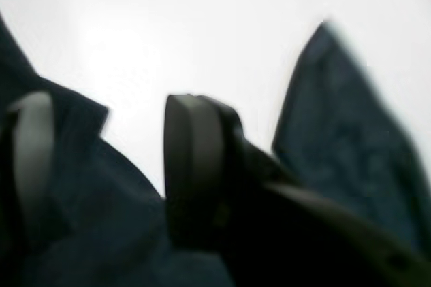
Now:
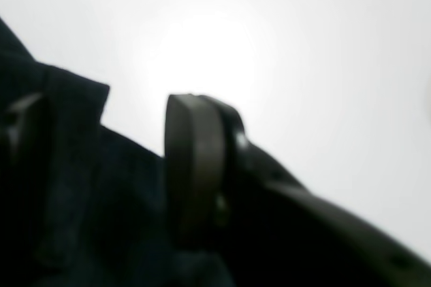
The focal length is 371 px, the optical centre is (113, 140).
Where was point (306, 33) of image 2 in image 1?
[206, 82]
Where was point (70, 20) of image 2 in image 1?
[55, 53]
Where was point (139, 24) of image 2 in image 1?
[104, 62]
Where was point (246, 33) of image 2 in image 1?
[172, 78]
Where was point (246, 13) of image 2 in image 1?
[172, 64]
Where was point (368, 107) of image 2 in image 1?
hidden
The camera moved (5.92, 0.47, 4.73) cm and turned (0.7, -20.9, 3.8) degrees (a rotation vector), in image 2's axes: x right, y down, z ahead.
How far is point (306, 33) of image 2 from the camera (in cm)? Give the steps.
Same point in image 1: (206, 82)
Lens distortion: small
Corrected for the turn = (206, 82) rotated by (-0.7, 20.9, -3.8) degrees = (367, 64)
Disparity in x = 367 - 306 = 61 px
Pixels from centre = 367 - 113 = 254 px
Depth = (focal length * move right - pixels from centre * move ahead) / disparity = (371 * 5.92 - 254 * 4.73) / 61 = (2196.32 - 1201.42) / 61 = 994.9 / 61 = 16.3 cm
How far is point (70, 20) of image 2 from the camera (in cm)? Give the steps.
Same point in image 1: (55, 53)
Lens distortion: small
Corrected for the turn = (55, 53) rotated by (-0.7, 20.9, -3.8) degrees = (186, 57)
Disparity in x = 186 - 70 = 116 px
Pixels from centre = 186 - 113 = 73 px
Depth = (focal length * move right - pixels from centre * move ahead) / disparity = (371 * 5.92 - 73 * 4.73) / 116 = (2196.32 - 345.29) / 116 = 1851.03 / 116 = 16.0 cm
